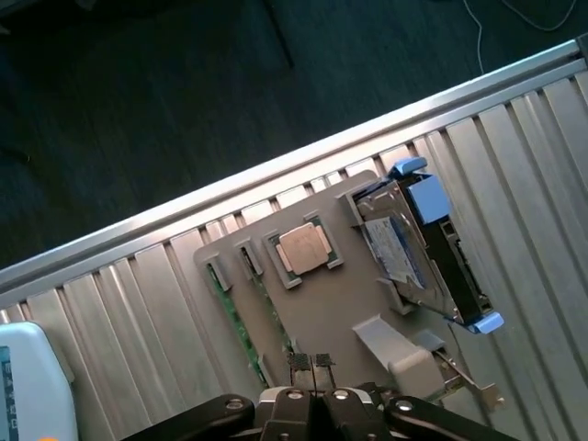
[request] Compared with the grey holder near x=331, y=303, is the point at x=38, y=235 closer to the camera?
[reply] No.
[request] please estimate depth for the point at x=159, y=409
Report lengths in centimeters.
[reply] Approx. 36.9 centimeters.
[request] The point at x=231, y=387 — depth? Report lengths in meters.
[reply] Approx. 0.371 meters.
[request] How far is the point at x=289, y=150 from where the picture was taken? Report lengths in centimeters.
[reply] Approx. 123.9 centimeters.
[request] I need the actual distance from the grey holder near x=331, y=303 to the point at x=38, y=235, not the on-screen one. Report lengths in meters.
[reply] Approx. 1.193 meters.
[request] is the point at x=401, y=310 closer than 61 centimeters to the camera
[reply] Yes.
